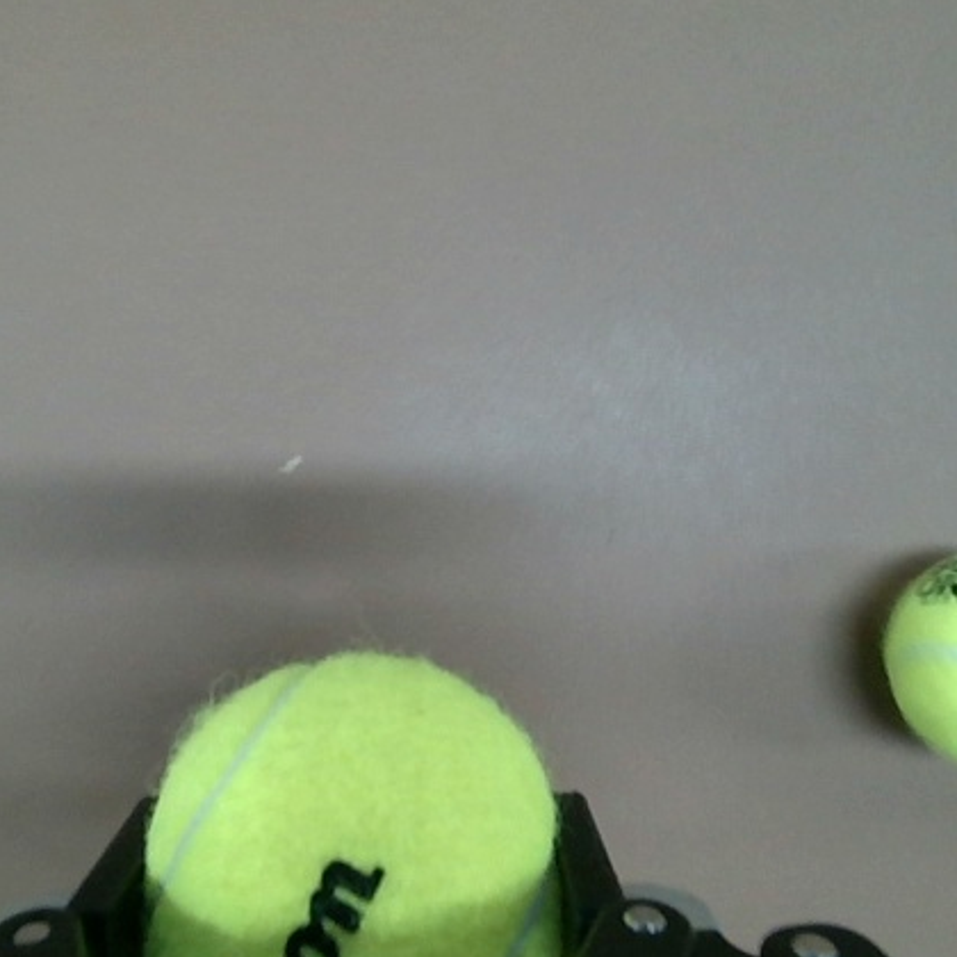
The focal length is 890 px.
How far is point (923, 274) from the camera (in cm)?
28.7
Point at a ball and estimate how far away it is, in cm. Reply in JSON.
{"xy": [352, 835], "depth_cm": 11.5}
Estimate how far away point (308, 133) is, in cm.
29.3
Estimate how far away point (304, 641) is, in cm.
30.0
